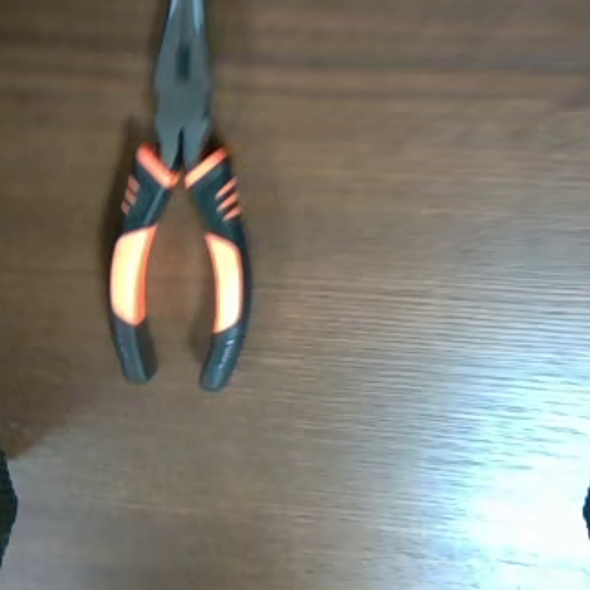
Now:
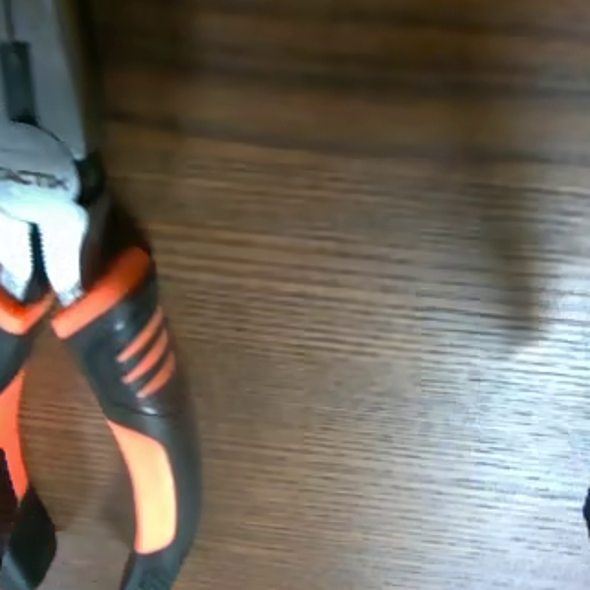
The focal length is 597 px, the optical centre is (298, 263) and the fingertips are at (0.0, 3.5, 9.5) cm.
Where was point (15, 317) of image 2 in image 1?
[166, 176]
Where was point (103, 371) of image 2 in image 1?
[208, 204]
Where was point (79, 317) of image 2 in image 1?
[199, 172]
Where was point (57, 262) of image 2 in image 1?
[189, 149]
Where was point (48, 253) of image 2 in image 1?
[185, 144]
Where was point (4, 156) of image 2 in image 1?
[171, 95]
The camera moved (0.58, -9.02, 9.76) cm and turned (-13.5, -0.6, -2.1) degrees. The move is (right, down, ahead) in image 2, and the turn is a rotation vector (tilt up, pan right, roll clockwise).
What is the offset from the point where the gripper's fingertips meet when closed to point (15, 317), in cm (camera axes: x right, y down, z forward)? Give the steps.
Same point in image 1: (166, 176)
Lens distortion: small
Without the rotation = (166, 176) rotated by (13.5, 0.6, 2.1) degrees = (170, 20)
Disparity in y = 20 − 317 = -297 px
Pixels from centre = 20 − 263 = -243 px
Depth = (focal length × move down − pixels from centre × move ahead) / disparity = (597 × (-9.02) − (-243) × 9.76) / (-297) = (-5384.94 − (-2371.68)) / (-297) = -3013.26 / (-297) = 10.1 cm
Right of the camera = (x − centre x) × depth / focal length = (15 − 298) × 10.1 / 597 = -4.8 cm
Down from the camera = (y − centre y) × depth / focal length = (317 − 263) × 10.1 / 597 = 0.9 cm
Offset = (right, down, depth) − fingertips = (-4.8, 0.9, 10.1) − (0.0, 3.5, 9.5) = (-4.8, -2.6, 0.6) cm
Is that point where the fingertips would close? no
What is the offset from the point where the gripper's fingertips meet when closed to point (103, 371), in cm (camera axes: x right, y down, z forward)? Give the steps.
Same point in image 1: (208, 204)
Lens distortion: small
Without the rotation = (208, 204) rotated by (13.5, 0.6, 2.1) degrees = (215, 53)
Disparity in y = 53 − 371 = -318 px
Pixels from centre = 53 − 263 = -210 px
Depth = (focal length × move down − pixels from centre × move ahead) / disparity = (597 × (-9.02) − (-210) × 9.76) / (-318) = (-5384.94 − (-2049.6)) / (-318) = -3335.34 / (-318) = 10.5 cm
Right of the camera = (x − centre x) × depth / focal length = (103 − 298) × 10.5 / 597 = -3.4 cm
Down from the camera = (y − centre y) × depth / focal length = (371 − 263) × 10.5 / 597 = 1.9 cm
Offset = (right, down, depth) − fingertips = (-3.4, 1.9, 10.5) − (0.0, 3.5, 9.5) = (-3.4, -1.6, 1.0) cm
Is that point where the fingertips would close? no
